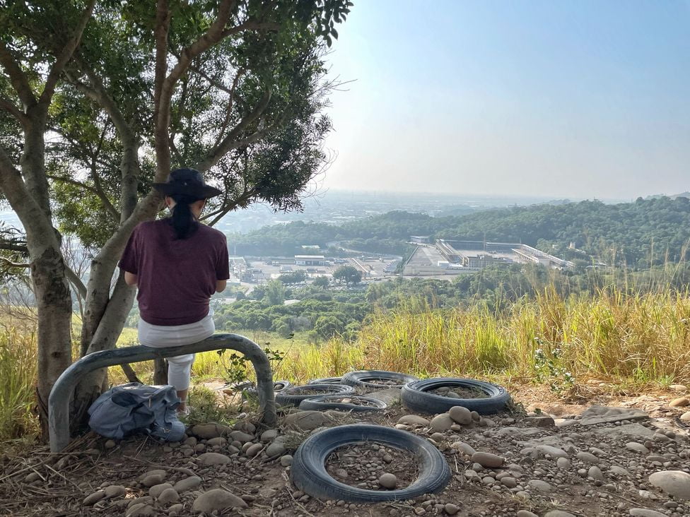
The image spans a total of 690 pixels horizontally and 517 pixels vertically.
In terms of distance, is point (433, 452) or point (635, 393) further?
point (635, 393)

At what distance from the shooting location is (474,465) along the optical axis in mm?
2893

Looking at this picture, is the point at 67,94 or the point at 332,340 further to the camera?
the point at 332,340

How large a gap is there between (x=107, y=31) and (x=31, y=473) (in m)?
3.95

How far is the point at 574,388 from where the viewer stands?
16.4 ft

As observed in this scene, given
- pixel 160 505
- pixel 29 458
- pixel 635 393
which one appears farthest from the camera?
pixel 635 393

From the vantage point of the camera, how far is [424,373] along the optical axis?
22.6 feet

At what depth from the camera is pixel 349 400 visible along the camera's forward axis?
4.77 meters

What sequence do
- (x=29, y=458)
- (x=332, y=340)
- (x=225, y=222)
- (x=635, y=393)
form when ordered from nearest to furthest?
(x=29, y=458) → (x=635, y=393) → (x=332, y=340) → (x=225, y=222)

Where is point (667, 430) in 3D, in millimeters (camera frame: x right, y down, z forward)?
(2195, 1171, 3549)

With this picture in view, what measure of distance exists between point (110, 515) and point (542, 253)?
14716 mm

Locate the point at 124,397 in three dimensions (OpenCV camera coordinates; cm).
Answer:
(-137, 87, 324)

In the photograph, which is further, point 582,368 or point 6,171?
point 582,368

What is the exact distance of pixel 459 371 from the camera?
262 inches

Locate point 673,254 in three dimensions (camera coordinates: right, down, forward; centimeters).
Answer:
(453, -5, 720)

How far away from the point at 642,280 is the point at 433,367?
9.32 feet

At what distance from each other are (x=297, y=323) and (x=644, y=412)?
43.3 ft

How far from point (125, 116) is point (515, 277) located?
23.9ft

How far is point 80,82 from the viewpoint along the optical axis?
179 inches

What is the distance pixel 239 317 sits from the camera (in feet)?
58.2

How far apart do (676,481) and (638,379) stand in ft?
8.31

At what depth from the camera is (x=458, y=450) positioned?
3.07 m

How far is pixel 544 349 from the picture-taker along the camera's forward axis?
616 cm
